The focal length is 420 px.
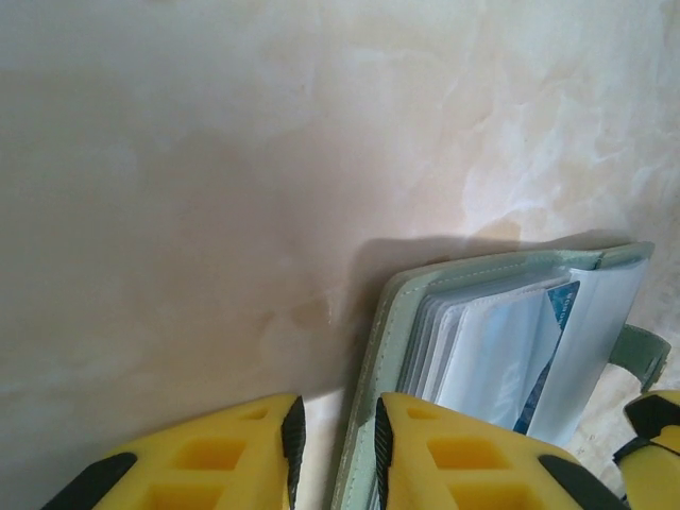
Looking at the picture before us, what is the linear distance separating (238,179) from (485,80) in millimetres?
60

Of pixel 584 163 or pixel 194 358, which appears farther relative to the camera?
pixel 584 163

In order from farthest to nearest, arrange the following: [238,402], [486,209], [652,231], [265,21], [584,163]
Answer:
[652,231], [584,163], [486,209], [238,402], [265,21]

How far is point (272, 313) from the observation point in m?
0.080

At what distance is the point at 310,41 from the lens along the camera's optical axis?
0.214ft

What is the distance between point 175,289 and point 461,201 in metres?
0.068

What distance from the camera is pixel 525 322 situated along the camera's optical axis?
12.2 cm

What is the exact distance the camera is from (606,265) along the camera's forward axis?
0.153m

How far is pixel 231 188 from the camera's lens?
66 millimetres

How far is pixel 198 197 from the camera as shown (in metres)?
0.064

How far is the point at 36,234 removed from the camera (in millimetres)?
53

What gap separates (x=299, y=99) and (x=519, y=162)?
6.8 cm

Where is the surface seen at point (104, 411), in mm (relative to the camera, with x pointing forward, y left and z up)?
(67, 37, -25)

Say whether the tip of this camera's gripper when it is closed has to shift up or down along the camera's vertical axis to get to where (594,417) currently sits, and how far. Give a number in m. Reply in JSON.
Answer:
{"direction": "down", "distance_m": 0.057}

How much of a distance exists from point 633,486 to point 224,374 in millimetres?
141

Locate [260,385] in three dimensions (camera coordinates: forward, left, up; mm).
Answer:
(84, 15, -25)

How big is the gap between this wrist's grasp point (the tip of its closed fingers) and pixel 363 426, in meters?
0.010

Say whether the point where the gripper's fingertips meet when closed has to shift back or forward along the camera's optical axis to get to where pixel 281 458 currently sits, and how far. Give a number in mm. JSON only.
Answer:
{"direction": "back", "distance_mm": 19}

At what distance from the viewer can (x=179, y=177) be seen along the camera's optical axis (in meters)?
0.061

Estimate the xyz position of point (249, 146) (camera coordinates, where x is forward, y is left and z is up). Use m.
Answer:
(0.066, 0.013, 0.018)

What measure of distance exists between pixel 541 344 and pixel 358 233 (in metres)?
0.089

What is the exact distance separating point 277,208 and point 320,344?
33 millimetres

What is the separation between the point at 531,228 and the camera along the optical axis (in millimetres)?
124

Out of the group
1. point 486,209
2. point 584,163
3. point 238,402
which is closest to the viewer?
point 238,402

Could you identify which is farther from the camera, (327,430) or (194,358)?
(327,430)

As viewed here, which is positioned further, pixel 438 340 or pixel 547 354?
pixel 547 354

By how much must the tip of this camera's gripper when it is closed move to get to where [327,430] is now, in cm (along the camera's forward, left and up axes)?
(0.8, 0.2, -0.8)
